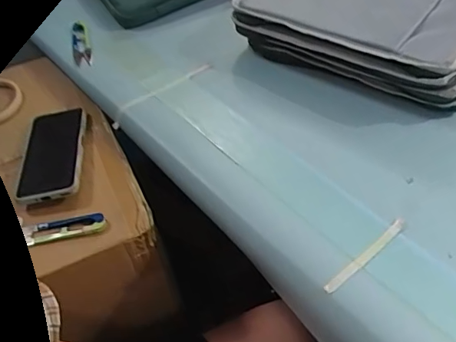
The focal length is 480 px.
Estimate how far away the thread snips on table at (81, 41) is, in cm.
67.1
